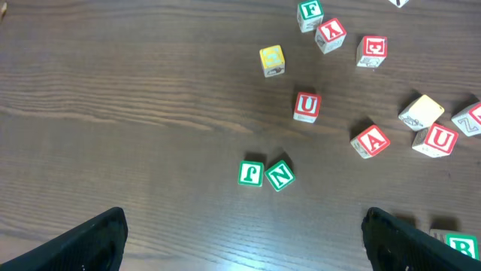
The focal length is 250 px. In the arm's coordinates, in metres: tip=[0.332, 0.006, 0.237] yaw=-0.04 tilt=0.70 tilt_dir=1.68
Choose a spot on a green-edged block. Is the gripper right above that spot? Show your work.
Green-edged block: at (279, 174)
Spot straight below the gripper: (263, 202)
Gap right in the picture ≈ 0.023 m
Gap up in the picture ≈ 0.036 m
Picture right, in the arm's axes = (cos(yaw), sin(yaw)) = (cos(-0.04), sin(-0.04)) = (0.999, -0.040)
Picture up, in the arm's axes = (-sin(yaw), cos(yaw)) = (0.040, 0.999)
Move = gap right * picture right + gap up * picture up = 0.023 * (0.999, -0.040) + 0.036 * (0.040, 0.999) = (0.024, 0.035) m
New position = tip + move = (0.332, 0.006) + (0.024, 0.035) = (0.356, 0.041) m
Length of the move = sqrt(0.024^2 + 0.035^2) = 0.042 m
Lined up (within 0.02 m)? 0.042 >= 0.02, so no
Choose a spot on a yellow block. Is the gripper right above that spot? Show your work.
Yellow block: at (271, 53)
Spot straight below the gripper: (263, 202)
Gap right in the picture ≈ 0.016 m
Gap up in the picture ≈ 0.204 m
Picture right, in the arm's axes = (cos(yaw), sin(yaw)) = (cos(-0.04), sin(-0.04)) = (0.999, -0.040)
Picture up, in the arm's axes = (-sin(yaw), cos(yaw)) = (0.040, 0.999)
Move = gap right * picture right + gap up * picture up = 0.016 * (0.999, -0.040) + 0.204 * (0.040, 0.999) = (0.024, 0.203) m
New position = tip + move = (0.332, 0.006) + (0.024, 0.203) = (0.356, 0.209) m
Length of the move = sqrt(0.024^2 + 0.203^2) = 0.204 m
Lined up (within 0.02 m)? 0.204 >= 0.02, so no
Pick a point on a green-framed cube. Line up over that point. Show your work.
Green-framed cube: at (310, 21)
Spot straight below the gripper: (263, 202)
Gap right in the picture ≈ 0.072 m
Gap up in the picture ≈ 0.255 m
Picture right, in the arm's axes = (cos(yaw), sin(yaw)) = (cos(-0.04), sin(-0.04)) = (0.999, -0.040)
Picture up, in the arm's axes = (-sin(yaw), cos(yaw)) = (0.040, 0.999)
Move = gap right * picture right + gap up * picture up = 0.072 * (0.999, -0.040) + 0.255 * (0.040, 0.999) = (0.082, 0.252) m
New position = tip + move = (0.332, 0.006) + (0.082, 0.252) = (0.414, 0.258) m
Length of the move = sqrt(0.082^2 + 0.252^2) = 0.265 m
Lined up already (within 0.02 m)? 0.265 >= 0.02, so no
